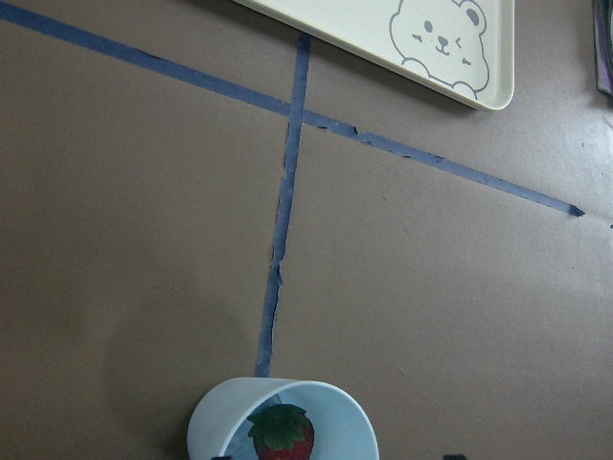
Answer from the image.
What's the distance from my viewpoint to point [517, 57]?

41.8 centimeters

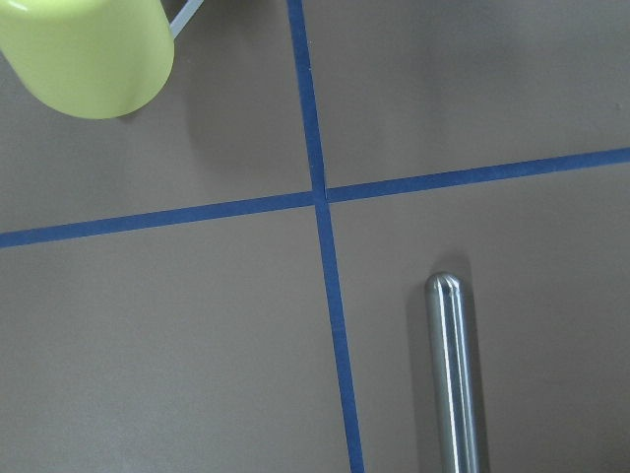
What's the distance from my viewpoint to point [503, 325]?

32.1 centimeters

